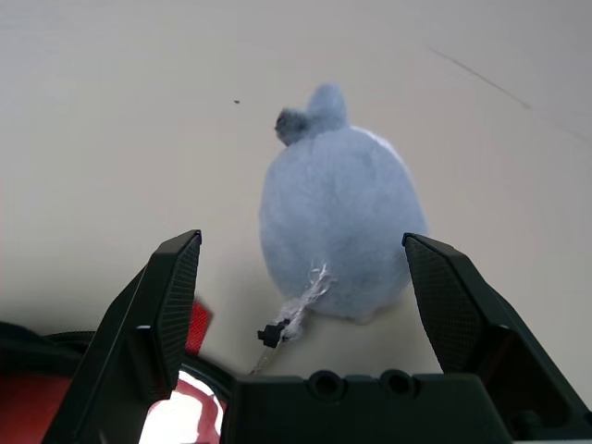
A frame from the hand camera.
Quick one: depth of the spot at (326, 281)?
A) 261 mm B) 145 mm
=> B
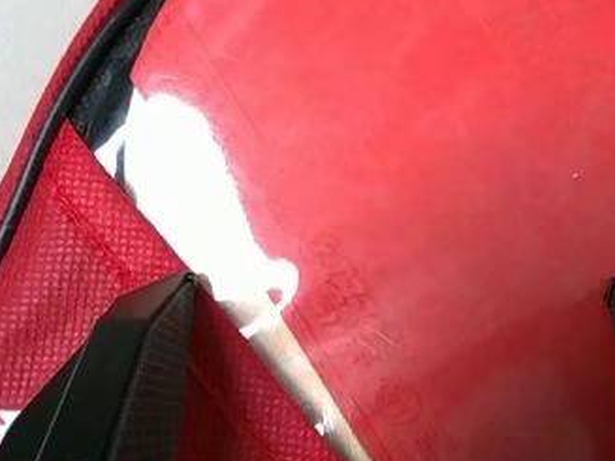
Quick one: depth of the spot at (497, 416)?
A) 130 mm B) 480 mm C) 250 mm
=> A
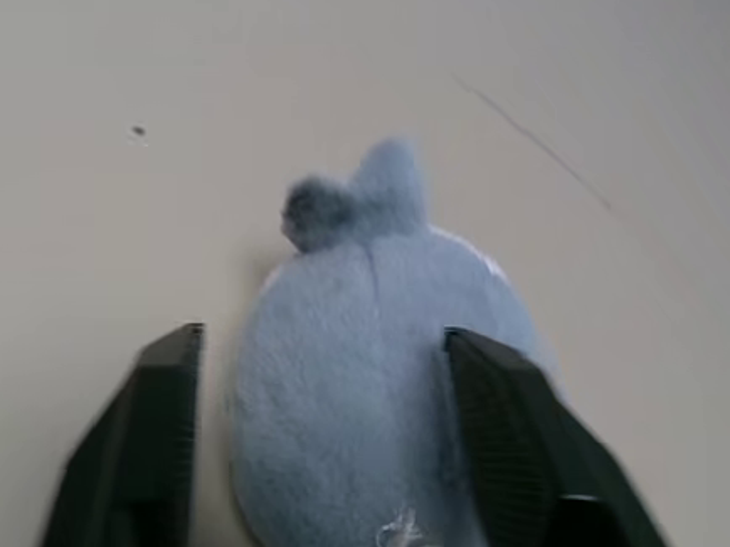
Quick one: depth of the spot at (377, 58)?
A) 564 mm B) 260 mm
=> B
